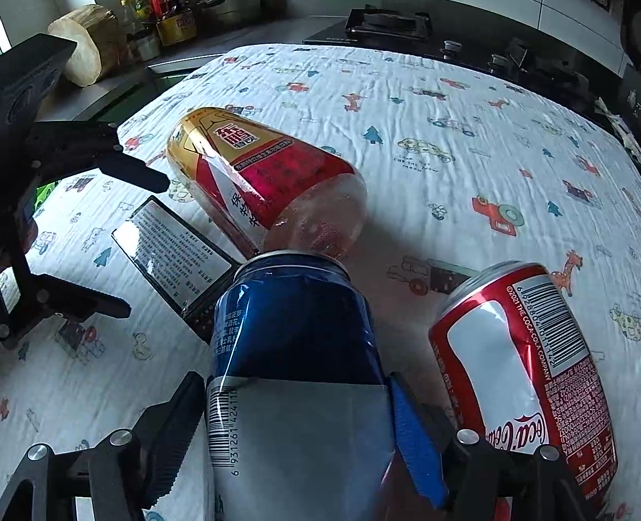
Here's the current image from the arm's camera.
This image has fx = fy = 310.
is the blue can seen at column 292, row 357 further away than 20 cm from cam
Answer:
No
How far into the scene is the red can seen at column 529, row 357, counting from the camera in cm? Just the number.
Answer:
8.5
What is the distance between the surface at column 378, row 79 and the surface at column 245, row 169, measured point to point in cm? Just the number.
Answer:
32.3
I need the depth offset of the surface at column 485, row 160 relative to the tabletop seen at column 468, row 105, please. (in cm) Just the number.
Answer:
-7.6
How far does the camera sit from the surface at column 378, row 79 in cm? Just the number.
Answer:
36.4
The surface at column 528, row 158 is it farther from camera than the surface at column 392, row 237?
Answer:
Yes
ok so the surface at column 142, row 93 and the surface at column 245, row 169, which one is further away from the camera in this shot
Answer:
surface at column 142, row 93
